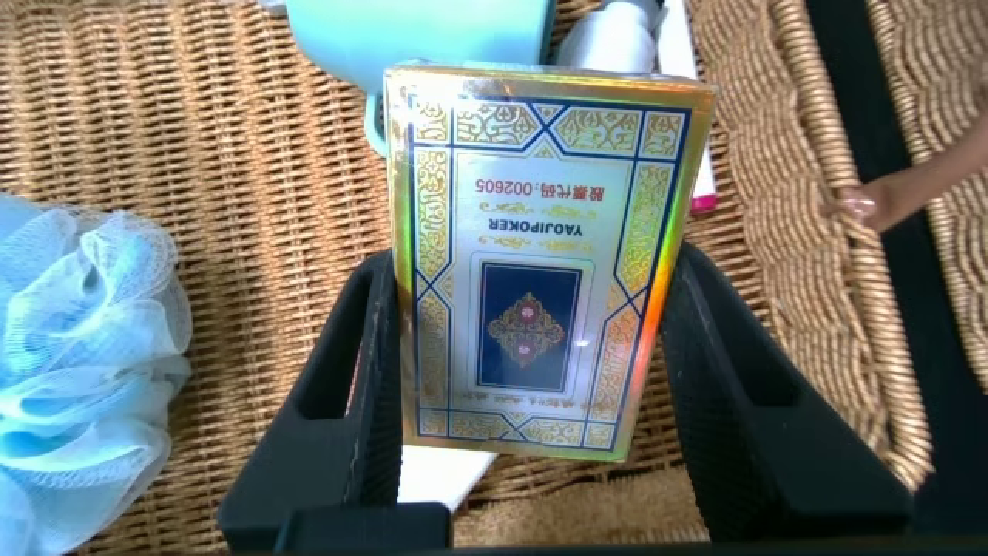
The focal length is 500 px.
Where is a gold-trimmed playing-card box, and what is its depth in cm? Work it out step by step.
Pixel: (531, 264)
Endpoints: (395, 252), (671, 272)
Size in the image = sqrt((671 - 395)^2 + (272 - 252)^2) = 277 px
Real size: about 6.1 cm
Depth = focal length * real size / size in the image = 500 * 6.1 / 277 = 11.0 cm
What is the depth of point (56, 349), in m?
0.157
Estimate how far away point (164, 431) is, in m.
0.192
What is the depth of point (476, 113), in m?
0.096
